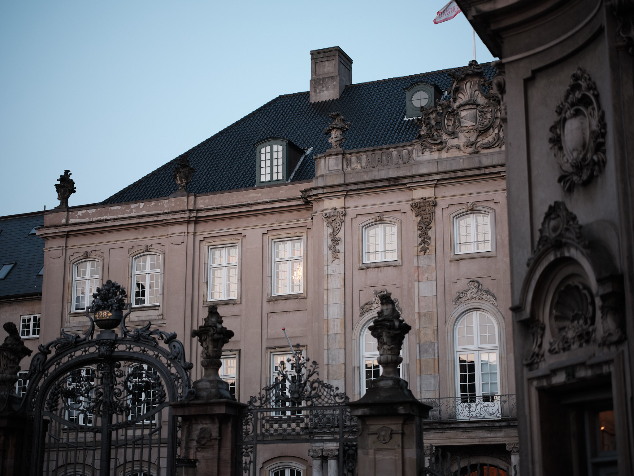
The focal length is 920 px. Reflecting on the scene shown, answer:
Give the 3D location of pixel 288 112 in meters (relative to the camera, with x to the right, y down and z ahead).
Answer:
(-1.11, -4.83, 35.53)

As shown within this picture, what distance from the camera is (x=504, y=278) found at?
84.1 feet

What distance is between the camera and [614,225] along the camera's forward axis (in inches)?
363

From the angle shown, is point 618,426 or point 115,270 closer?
point 618,426

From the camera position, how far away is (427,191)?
2700 cm

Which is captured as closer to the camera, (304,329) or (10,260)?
(304,329)

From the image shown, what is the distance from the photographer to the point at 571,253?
9531 millimetres

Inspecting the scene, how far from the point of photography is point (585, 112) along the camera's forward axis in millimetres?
9891

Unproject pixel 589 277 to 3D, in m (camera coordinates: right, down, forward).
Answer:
(2.73, 0.39, 9.20)

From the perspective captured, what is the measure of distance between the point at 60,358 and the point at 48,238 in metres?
17.5

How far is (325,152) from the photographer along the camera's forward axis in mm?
28531

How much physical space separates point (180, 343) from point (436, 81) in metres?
20.9

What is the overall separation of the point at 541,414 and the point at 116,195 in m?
26.3

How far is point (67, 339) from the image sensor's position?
15.5m

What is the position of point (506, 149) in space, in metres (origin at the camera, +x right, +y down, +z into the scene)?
(2.32, -1.09, 11.25)

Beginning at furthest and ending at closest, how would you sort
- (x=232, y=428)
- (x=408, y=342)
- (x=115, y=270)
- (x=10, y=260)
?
(x=10, y=260), (x=115, y=270), (x=408, y=342), (x=232, y=428)

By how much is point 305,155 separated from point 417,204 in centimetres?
659

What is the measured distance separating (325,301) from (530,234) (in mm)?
17141

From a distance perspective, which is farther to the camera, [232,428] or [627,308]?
[232,428]

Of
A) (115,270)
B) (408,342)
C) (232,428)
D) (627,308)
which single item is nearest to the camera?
(627,308)

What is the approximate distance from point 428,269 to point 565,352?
664 inches

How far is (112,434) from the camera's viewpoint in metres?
27.2

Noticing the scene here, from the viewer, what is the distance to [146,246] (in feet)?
101
